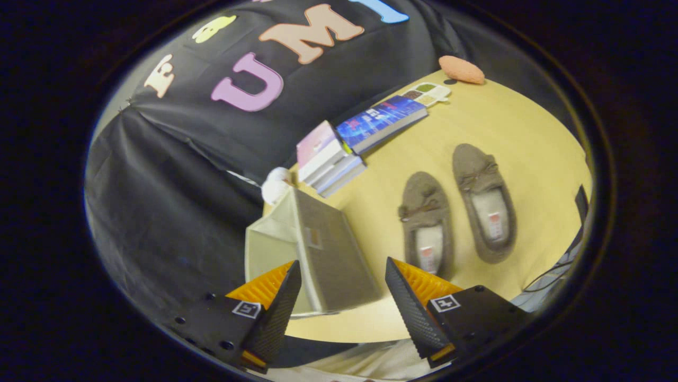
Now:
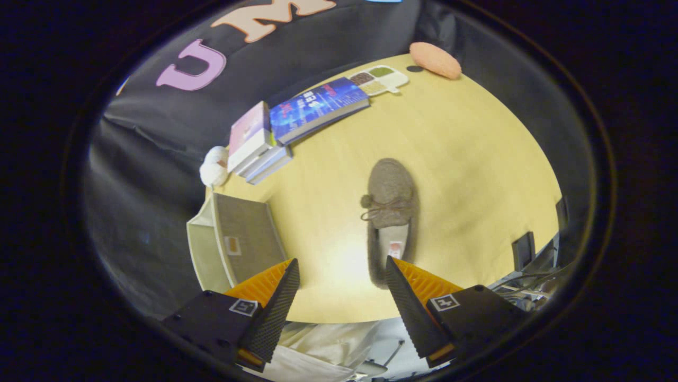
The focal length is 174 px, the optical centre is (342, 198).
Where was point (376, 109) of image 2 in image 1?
[435, 117]
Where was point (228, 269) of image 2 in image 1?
[306, 262]
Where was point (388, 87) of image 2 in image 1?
[437, 98]
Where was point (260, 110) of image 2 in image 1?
[327, 126]
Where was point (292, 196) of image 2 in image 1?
[373, 200]
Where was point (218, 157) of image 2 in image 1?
[282, 176]
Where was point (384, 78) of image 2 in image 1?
[431, 92]
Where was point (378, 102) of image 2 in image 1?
[434, 111]
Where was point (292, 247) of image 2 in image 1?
[371, 253]
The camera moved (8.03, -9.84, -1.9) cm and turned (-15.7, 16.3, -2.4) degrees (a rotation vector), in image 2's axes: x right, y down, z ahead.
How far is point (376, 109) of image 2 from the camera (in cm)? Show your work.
Same point in image 1: (435, 117)
Lens distortion: too large to triangulate
Depth by eye ≈ 38.8 cm
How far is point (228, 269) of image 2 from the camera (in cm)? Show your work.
Same point in image 1: (306, 262)
Lens distortion: too large to triangulate
Depth by eye ≈ 21.6 cm
